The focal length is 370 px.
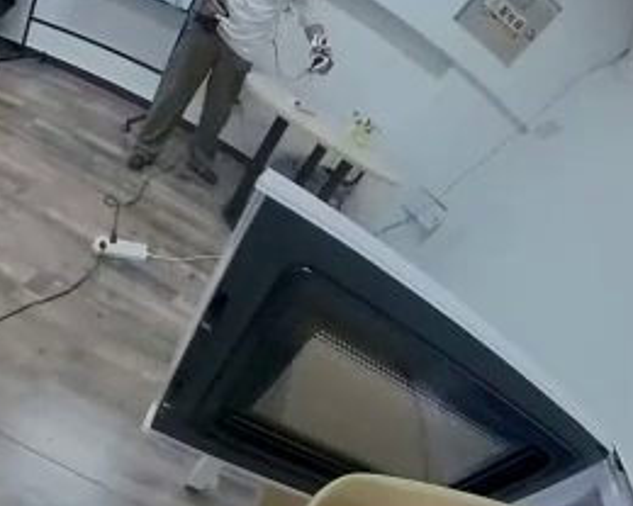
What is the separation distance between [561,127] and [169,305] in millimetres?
2449

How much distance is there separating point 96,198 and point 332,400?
1.808 metres

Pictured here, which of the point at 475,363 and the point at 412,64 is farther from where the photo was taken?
the point at 412,64

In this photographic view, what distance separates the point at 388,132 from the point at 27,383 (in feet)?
8.150

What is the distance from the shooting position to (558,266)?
1.529m

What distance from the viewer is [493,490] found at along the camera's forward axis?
0.921 feet

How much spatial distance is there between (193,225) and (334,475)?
5.964ft

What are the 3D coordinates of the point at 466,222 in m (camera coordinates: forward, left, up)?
(2.437, -0.979, 0.231)

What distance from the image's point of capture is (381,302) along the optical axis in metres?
0.196

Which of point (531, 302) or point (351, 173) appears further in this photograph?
point (351, 173)

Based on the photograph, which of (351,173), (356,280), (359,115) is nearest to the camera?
(356,280)

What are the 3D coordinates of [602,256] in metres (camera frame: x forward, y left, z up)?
(1.347, -1.160, 0.057)

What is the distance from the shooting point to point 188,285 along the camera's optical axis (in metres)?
1.558

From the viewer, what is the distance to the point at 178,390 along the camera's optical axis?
9.69 inches

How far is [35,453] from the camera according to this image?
27.76 inches

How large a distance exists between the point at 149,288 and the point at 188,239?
0.451 metres

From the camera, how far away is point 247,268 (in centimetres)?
19.4

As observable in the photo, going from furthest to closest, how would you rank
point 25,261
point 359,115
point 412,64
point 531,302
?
point 412,64
point 359,115
point 531,302
point 25,261

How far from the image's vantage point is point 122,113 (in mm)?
2526

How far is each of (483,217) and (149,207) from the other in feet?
6.335

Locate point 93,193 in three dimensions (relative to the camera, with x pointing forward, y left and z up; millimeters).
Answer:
(1689, 1066, 344)

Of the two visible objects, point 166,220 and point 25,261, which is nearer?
point 25,261

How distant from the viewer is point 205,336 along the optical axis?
0.220 metres
